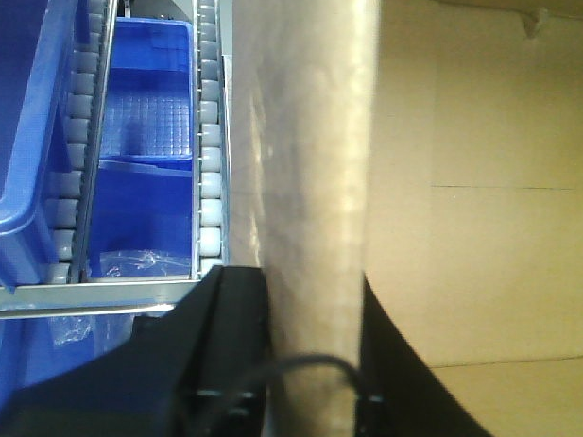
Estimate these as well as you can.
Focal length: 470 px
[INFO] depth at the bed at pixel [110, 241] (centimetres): No bed visible
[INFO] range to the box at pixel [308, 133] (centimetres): 7.5
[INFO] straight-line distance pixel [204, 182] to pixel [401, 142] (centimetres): 29.7
